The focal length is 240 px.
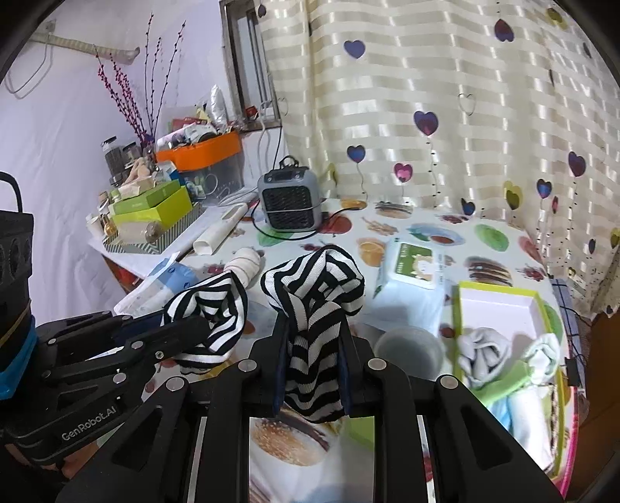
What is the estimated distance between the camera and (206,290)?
14.1 centimetres

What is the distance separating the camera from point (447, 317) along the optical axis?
0.283 m

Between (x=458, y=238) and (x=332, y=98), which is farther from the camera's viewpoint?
(x=332, y=98)

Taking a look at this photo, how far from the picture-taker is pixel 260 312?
0.338 metres

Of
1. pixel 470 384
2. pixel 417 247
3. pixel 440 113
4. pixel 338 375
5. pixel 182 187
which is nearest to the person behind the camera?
pixel 338 375

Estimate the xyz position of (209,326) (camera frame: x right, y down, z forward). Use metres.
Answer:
(-0.061, 0.041, 0.134)

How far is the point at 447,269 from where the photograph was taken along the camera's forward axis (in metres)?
0.359

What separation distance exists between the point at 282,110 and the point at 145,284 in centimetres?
51.3

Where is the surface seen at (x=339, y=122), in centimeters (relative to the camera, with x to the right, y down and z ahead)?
(7.6, -33.6, 51.0)

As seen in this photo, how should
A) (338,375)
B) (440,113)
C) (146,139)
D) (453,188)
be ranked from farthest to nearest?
(146,139) > (453,188) > (440,113) > (338,375)

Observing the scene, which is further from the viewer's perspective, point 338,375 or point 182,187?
point 182,187

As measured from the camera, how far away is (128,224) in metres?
0.502

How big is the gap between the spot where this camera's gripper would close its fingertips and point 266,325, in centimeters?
20.5

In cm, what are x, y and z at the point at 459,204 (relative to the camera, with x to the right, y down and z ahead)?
(39.0, -14.1, 51.5)

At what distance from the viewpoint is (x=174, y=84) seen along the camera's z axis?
628 millimetres

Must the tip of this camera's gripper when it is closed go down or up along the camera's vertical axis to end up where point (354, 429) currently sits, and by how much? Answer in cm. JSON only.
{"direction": "down", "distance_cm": 12.9}

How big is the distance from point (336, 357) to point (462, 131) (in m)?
0.558

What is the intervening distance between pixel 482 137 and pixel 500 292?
36.7 centimetres

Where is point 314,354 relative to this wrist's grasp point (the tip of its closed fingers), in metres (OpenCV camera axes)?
(0.001, 0.004, -0.032)

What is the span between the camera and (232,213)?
23.43 inches

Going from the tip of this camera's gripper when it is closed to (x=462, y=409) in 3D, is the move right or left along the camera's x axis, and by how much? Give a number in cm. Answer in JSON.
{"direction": "right", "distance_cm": 4.8}

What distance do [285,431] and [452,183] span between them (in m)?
0.615

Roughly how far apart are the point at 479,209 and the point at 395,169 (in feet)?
0.807

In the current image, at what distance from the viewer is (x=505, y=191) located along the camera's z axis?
440mm

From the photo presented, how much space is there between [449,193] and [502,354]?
48.4 cm

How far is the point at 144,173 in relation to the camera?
28.59 inches

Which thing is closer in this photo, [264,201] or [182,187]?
[264,201]
